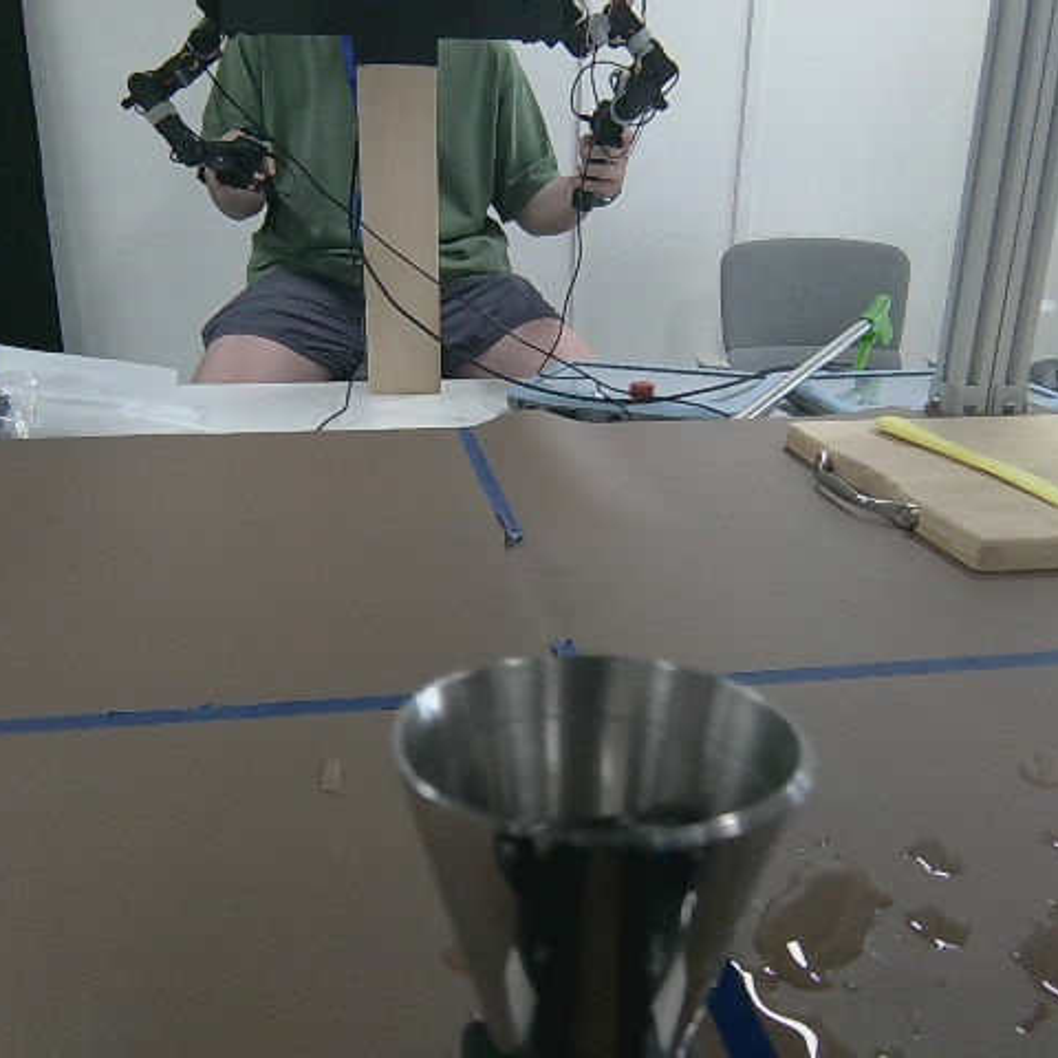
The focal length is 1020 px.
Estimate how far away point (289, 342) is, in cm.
150.6
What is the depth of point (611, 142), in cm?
140.1
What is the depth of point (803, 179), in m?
2.636
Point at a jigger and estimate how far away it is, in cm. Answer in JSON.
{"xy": [600, 799], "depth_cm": 19.3}
